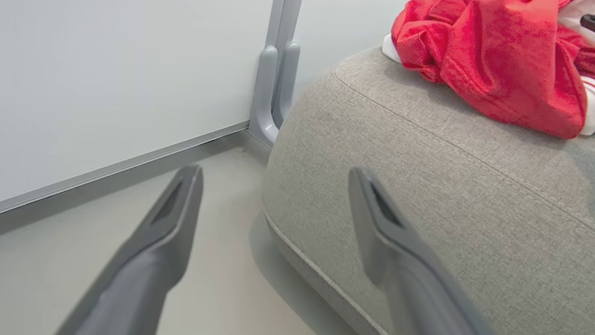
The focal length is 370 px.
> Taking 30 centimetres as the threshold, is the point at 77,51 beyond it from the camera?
yes
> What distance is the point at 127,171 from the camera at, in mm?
approximately 649 millimetres
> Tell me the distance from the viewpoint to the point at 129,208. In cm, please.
approximately 58.7 centimetres
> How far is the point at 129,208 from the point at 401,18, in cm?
approximately 49.5 centimetres
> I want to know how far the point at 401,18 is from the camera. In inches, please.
approximately 16.6 inches
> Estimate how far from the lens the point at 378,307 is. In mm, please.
approximately 395 millimetres
